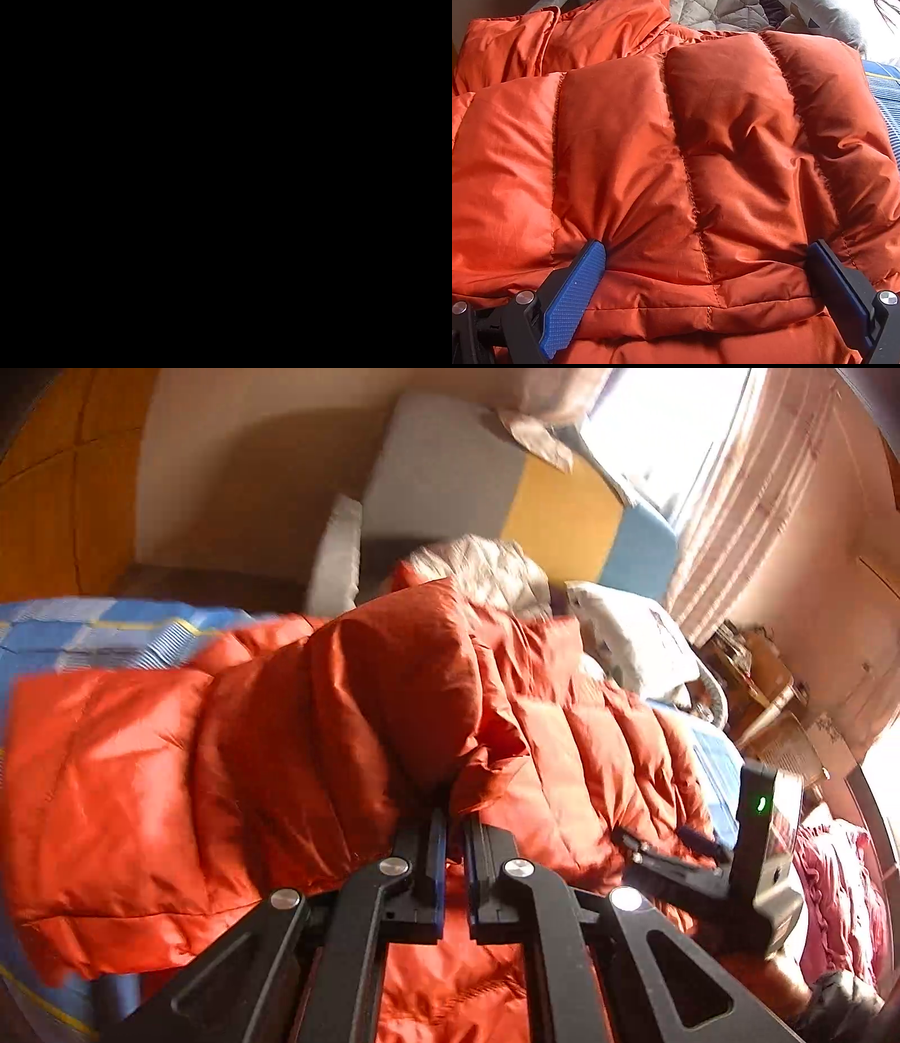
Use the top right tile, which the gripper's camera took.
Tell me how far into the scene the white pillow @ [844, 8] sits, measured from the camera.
39.0 cm
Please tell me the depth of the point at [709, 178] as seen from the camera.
11.6 cm
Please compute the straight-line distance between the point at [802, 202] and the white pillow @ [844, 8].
55.2 cm
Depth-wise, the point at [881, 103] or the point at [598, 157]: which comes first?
the point at [598, 157]
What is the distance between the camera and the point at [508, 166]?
11.6 cm
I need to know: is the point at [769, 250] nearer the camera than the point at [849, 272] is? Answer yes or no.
no
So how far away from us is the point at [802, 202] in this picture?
11.2 cm
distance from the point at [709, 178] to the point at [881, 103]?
22.1 cm
